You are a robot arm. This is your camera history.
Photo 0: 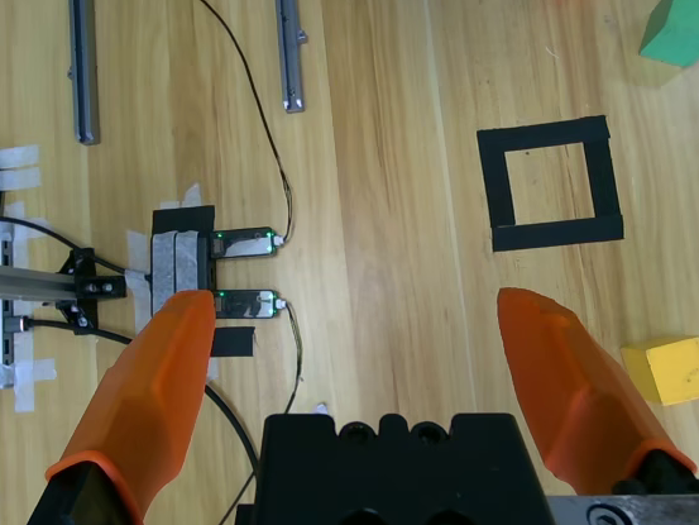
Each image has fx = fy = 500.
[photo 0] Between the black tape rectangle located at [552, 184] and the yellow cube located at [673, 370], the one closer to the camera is the yellow cube.
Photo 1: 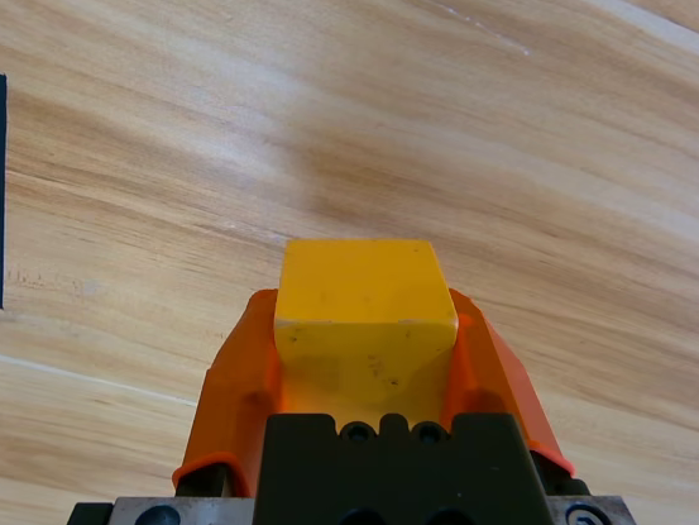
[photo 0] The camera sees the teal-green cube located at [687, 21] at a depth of 14.6 inches.
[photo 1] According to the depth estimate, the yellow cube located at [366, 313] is 4.4 inches from the camera.
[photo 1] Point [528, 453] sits 2.9 inches from the camera.
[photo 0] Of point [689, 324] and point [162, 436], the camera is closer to point [162, 436].
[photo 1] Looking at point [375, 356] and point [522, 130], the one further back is point [522, 130].
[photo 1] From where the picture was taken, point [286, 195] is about 7.6 inches away.
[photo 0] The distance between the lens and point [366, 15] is 17.2 inches.
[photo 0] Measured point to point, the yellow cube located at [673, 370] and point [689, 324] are 2.4 inches apart.
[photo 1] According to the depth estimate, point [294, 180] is 7.5 inches from the camera.
